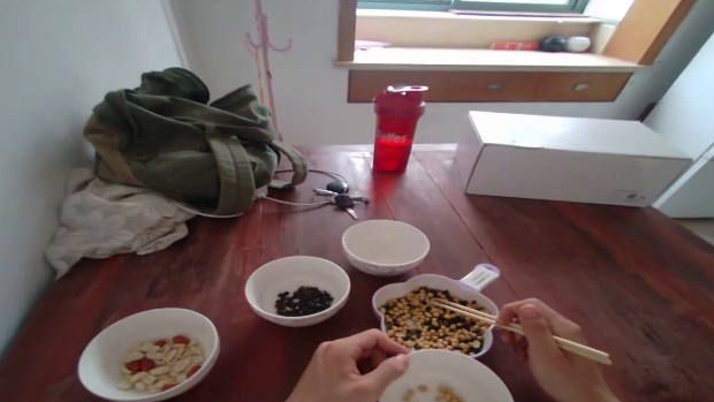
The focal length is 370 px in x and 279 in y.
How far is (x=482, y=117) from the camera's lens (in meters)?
0.794

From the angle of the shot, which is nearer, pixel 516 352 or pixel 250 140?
pixel 516 352

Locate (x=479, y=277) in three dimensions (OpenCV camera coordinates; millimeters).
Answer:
(158, 130, 455)

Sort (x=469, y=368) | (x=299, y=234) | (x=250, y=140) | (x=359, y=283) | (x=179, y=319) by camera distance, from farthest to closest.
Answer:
(x=250, y=140), (x=299, y=234), (x=359, y=283), (x=179, y=319), (x=469, y=368)

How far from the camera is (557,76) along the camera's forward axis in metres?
2.079

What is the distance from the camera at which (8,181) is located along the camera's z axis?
0.491m

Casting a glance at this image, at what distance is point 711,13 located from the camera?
1.874 metres

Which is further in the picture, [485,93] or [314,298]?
[485,93]

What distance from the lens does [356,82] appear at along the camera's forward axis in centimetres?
188.2

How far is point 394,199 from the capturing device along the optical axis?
2.318 ft

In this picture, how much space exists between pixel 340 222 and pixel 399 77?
160.8 cm

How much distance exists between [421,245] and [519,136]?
366 mm

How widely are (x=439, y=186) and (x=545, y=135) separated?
0.698ft

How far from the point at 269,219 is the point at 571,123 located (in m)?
0.625

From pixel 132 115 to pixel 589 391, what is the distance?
71.3cm

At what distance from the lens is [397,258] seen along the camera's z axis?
462 millimetres

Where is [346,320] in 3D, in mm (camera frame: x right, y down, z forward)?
(-13, 200, 430)

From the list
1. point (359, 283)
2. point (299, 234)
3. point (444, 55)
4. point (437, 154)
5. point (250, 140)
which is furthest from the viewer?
point (444, 55)

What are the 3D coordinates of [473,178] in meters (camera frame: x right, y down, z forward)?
(0.216, -0.049, 0.706)

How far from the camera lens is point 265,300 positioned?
0.415 metres

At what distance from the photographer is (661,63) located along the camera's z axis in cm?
208.0

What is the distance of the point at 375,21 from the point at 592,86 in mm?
1251

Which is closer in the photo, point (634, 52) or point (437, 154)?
point (437, 154)
